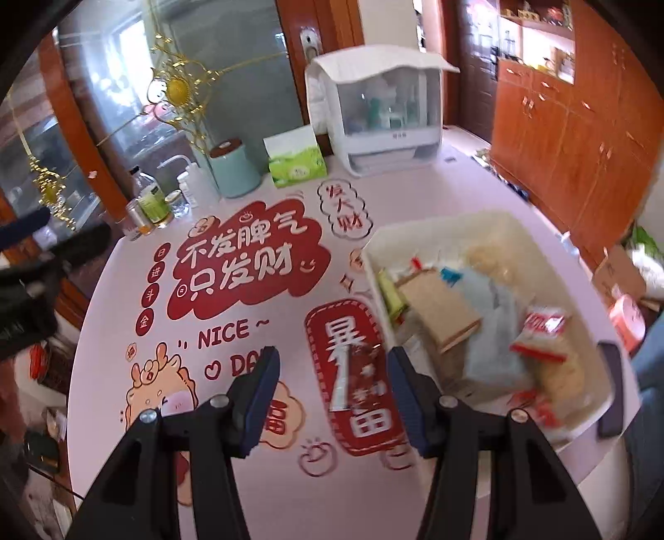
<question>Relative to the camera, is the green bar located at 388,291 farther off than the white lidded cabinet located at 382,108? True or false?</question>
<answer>false</answer>
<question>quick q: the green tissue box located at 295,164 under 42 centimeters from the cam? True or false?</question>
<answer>false</answer>
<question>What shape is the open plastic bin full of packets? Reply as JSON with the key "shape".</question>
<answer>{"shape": "rectangular with rounded corners"}</answer>
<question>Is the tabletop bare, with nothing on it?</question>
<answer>No, it holds several things.</answer>
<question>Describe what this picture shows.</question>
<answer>Black gripper jaws reach over a pink table covering with red Chinese lettering and cartoons, where a small packet lies beside a cream bin full of packaged items, with a white cabinet, tissues and bottles at the back.</answer>
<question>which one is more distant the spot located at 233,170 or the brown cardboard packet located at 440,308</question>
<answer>The farther one is the spot located at 233,170.</answer>
